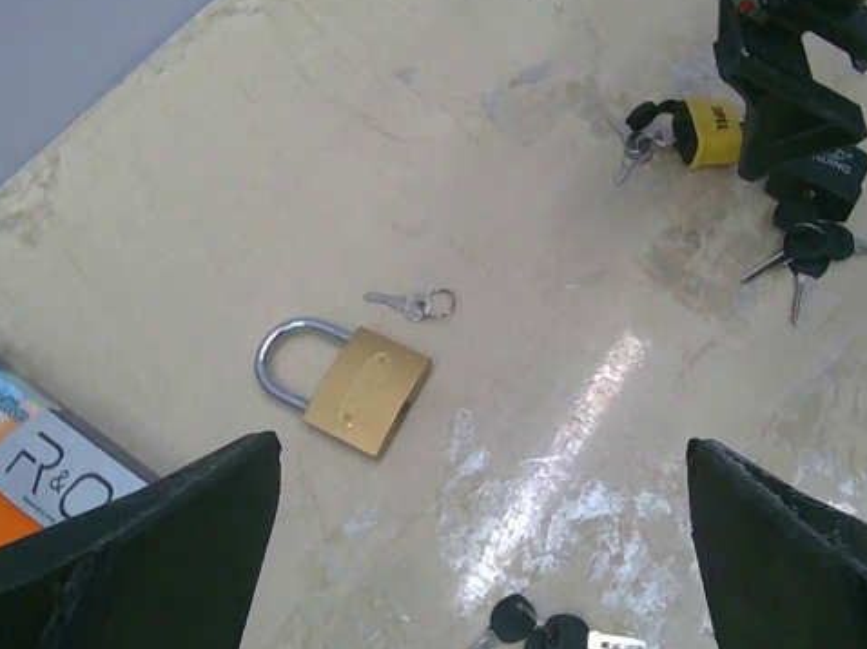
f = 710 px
the depth at the brass padlock @ (360, 403), in centimeters? A rough figure will do. Answer in JSON.
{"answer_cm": 41}
the depth at the key @ (514, 617), in centimeters? A rough figure will do. Answer in JSON.
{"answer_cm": 37}
Grasp planning: width of the brass padlock @ (360, 403), in centimeters? A rough figure will do. Answer in JSON.
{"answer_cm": 6}
